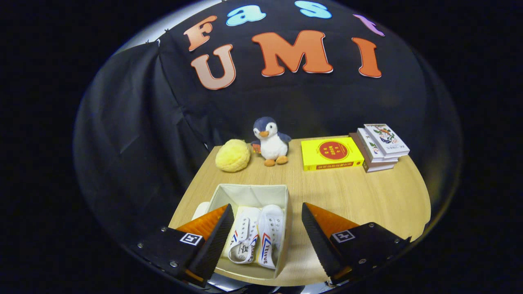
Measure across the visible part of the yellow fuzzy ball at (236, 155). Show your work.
Actual size ≈ 15.5 cm
Edges: (215, 155), (250, 155)
Size in the image = 250 − 215 = 35 px
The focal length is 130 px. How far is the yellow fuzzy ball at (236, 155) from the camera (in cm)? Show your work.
Distance = focal length × actual size ÷ size in the image = 130 × 15.5 ÷ 35 = 57.6 cm
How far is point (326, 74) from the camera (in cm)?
51.4
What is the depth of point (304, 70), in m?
0.527
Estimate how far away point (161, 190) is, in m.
0.706
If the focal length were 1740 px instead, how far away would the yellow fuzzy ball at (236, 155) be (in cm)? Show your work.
Distance = focal length × actual size ÷ size in the image = 1740 × 15.5 ÷ 35 = 770.6 cm
